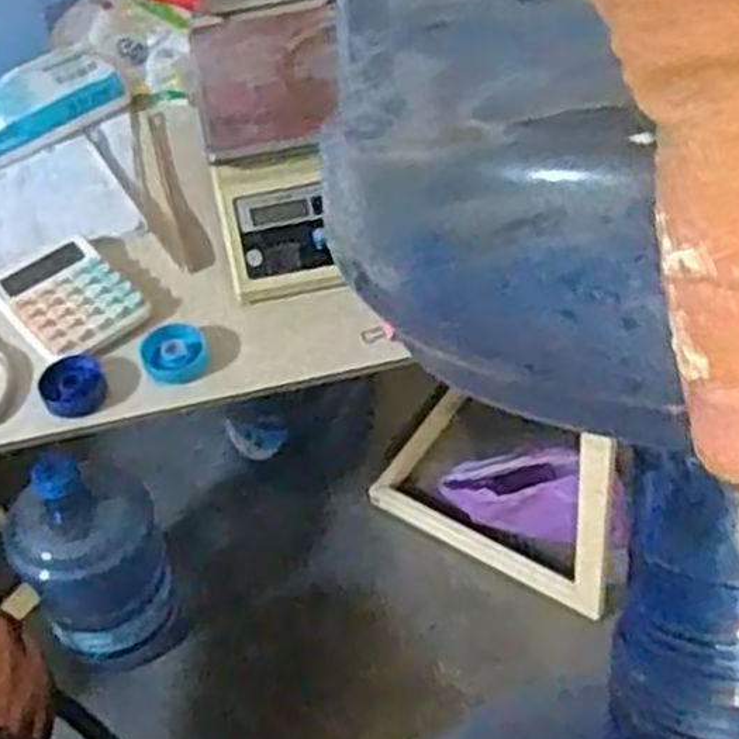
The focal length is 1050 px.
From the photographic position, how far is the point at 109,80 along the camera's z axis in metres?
1.175

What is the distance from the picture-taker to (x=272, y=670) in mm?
1734

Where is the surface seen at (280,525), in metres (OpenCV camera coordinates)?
(-0.154, 0.270, 1.809)

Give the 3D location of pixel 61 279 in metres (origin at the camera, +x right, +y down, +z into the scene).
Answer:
(-0.294, -0.086, 0.993)

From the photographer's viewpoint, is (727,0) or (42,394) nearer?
(727,0)

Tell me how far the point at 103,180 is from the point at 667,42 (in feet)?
3.527

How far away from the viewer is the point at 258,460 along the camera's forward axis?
1.823 meters

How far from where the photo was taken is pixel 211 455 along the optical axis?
5.991 ft

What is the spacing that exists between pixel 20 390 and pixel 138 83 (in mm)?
469

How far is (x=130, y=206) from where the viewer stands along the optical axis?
109.7cm

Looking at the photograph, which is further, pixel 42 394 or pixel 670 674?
pixel 42 394

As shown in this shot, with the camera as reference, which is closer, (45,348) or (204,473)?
(45,348)

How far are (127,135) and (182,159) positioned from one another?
75 millimetres

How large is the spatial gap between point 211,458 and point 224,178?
931 millimetres

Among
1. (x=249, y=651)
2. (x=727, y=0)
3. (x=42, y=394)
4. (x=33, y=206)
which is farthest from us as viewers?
(x=249, y=651)

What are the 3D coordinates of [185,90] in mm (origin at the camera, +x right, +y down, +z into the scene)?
(-216, -326, 1216)

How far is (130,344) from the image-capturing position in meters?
0.960

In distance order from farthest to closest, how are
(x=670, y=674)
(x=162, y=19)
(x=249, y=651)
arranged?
(x=249, y=651)
(x=162, y=19)
(x=670, y=674)

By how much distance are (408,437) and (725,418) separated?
1669 mm

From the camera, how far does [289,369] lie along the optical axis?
3.079 ft

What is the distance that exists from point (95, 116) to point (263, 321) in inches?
15.04

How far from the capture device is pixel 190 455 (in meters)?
1.826

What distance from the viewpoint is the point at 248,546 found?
5.922 ft
